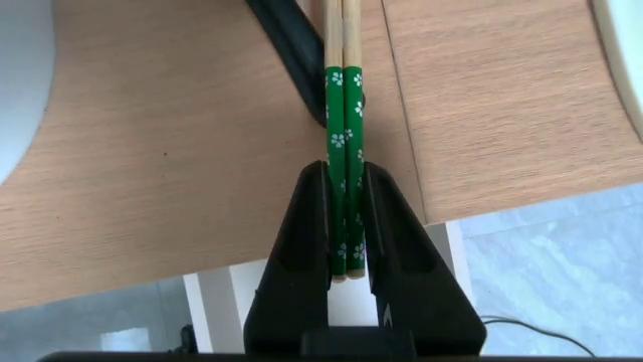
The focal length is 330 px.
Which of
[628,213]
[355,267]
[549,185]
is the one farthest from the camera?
[628,213]

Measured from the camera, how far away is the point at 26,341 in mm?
929

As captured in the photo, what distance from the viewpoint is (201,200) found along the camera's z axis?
0.156 m

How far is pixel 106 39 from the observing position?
0.155 metres

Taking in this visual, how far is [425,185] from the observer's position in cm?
15.9

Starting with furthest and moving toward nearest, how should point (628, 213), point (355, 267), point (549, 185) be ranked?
point (628, 213) → point (549, 185) → point (355, 267)

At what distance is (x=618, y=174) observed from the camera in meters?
0.163

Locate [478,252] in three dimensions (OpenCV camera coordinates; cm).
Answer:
(46.2, 20.9, 94.2)

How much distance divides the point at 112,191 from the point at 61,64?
0.206 ft

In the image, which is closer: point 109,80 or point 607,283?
point 109,80

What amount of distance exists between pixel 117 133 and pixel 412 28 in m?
0.152

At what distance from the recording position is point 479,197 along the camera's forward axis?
0.527 feet

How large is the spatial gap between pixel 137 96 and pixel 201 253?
82 millimetres

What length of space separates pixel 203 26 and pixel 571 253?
3.783 ft

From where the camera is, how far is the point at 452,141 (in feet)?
0.520

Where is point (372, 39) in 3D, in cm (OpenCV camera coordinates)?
(2.6, -6.8, 15.8)

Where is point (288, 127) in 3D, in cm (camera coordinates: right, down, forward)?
(-1.4, -2.6, 15.7)

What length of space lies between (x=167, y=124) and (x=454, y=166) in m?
0.141

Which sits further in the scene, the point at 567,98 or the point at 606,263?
the point at 606,263

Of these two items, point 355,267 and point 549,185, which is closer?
point 355,267

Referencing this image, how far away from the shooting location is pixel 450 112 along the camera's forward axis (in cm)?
15.8

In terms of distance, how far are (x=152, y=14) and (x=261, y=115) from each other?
73mm

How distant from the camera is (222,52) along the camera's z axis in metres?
0.158
